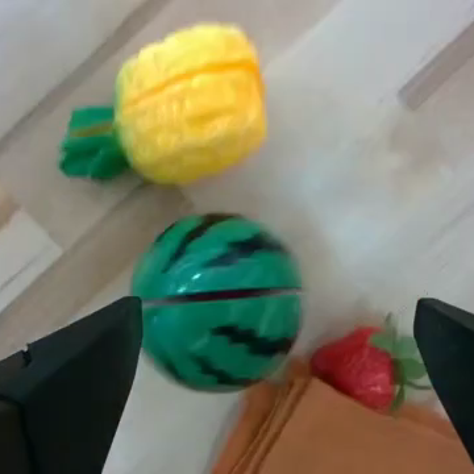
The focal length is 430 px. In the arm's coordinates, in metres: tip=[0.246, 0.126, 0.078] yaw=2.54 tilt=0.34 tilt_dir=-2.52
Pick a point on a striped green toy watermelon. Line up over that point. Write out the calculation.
Striped green toy watermelon: at (216, 277)
Where the gripper would land: (264, 298)
Offset right in the image ≈ -0.015 m
Offset up in the image ≈ 0.007 m
Image right, in the arm's axes = (cos(yaw), sin(yaw)) = (cos(2.54), sin(2.54)) = (-0.824, 0.566)
Image up, in the arm's axes = (-sin(yaw), cos(yaw)) = (-0.566, -0.824)
Move = offset right × image right + offset up × image up = -0.015 × (-0.824, 0.566) + 0.007 × (-0.566, -0.824) = (0.008, -0.014) m
New position = tip + move = (0.246, 0.126) + (0.008, -0.014) = (0.254, 0.112) m
Length of the move = √(0.008² + (-0.014)²) = 0.016 m
Lined up before the move (within 0.02 m)? 0.016 < 0.02, so yes
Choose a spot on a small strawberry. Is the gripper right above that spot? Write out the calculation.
Small strawberry: at (368, 364)
Where the gripper would land: (264, 298)
Offset right in the image ≈ 0.046 m
Offset up in the image ≈ -0.032 m
Image right, in the arm's axes = (cos(yaw), sin(yaw)) = (cos(2.54), sin(2.54)) = (-0.824, 0.566)
Image up, in the arm's axes = (-sin(yaw), cos(yaw)) = (-0.566, -0.824)
Move = offset right × image right + offset up × image up = 0.046 × (-0.824, 0.566) + (-0.032) × (-0.566, -0.824) = (-0.020, 0.052) m
New position = tip + move = (0.246, 0.126) + (-0.020, 0.052) = (0.226, 0.178) m
Length of the move = √((-0.020)² + 0.052²) = 0.056 m
Lined up (within 0.02 m)? 0.056 ≥ 0.02, so no
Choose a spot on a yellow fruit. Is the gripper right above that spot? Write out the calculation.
Yellow fruit: at (190, 90)
Where the gripper would land: (264, 298)
Offset right in the image ≈ -0.023 m
Offset up in the image ≈ 0.065 m
Image right, in the arm's axes = (cos(yaw), sin(yaw)) = (cos(2.54), sin(2.54)) = (-0.824, 0.566)
Image up, in the arm's axes = (-sin(yaw), cos(yaw)) = (-0.566, -0.824)
Move = offset right × image right + offset up × image up = -0.023 × (-0.824, 0.566) + 0.065 × (-0.566, -0.824) = (-0.018, -0.067) m
New position = tip + move = (0.246, 0.126) + (-0.018, -0.067) = (0.228, 0.059) m
Length of the move = √((-0.018)² + (-0.067)²) = 0.069 m
Lined up (within 0.02 m)? 0.069 ≥ 0.02, so no
